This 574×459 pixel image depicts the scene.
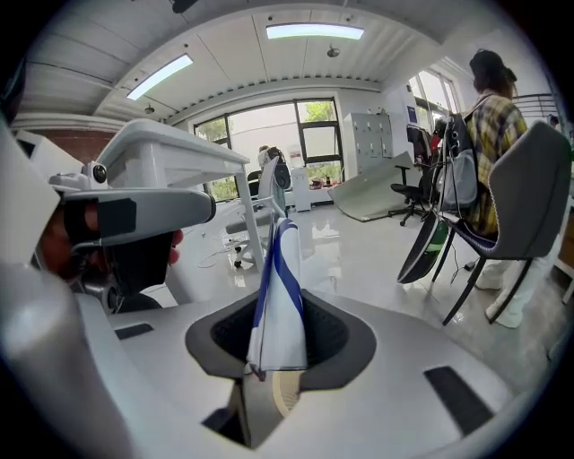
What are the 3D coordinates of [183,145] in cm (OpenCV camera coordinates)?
(-21.2, -17.1, 22.8)

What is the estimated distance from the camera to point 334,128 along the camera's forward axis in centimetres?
273.5

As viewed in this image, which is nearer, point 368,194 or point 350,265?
point 350,265

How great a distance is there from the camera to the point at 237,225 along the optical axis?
0.977 meters

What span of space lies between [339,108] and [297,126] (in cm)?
106.3

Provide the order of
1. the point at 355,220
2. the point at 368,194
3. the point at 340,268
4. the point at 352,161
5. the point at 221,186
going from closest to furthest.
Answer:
the point at 340,268 < the point at 355,220 < the point at 368,194 < the point at 352,161 < the point at 221,186

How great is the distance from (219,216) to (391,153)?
3349 mm

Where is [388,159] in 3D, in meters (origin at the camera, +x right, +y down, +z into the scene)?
(2.166, -1.352, 2.194)

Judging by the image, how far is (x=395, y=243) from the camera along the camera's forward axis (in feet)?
3.564

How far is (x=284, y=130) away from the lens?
9.258 ft

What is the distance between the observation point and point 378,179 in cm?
214.2

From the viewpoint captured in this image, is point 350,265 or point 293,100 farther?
point 293,100

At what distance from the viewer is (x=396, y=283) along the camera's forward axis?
0.661 meters

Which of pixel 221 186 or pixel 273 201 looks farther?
pixel 221 186

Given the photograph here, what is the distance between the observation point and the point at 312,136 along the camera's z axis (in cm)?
284.0

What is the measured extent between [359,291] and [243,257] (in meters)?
0.937

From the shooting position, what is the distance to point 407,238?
1.116 metres

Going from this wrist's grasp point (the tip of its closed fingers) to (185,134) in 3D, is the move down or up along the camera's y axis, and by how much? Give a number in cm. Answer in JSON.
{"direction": "up", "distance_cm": 23.9}

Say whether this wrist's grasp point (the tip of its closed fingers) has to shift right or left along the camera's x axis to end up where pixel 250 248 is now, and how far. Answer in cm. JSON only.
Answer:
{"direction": "left", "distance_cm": 28.1}

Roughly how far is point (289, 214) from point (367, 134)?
88.36 inches

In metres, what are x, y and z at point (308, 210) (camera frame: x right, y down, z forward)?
(0.541, -0.310, 2.738)

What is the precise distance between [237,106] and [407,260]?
3.914m

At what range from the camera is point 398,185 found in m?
1.531

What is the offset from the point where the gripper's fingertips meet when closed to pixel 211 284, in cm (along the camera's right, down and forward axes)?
(-54.4, 40.7, 82.8)

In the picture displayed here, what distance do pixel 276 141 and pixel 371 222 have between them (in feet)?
8.831

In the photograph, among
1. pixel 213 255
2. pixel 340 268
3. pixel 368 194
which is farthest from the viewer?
pixel 368 194

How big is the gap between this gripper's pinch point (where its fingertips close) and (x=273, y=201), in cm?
96.5
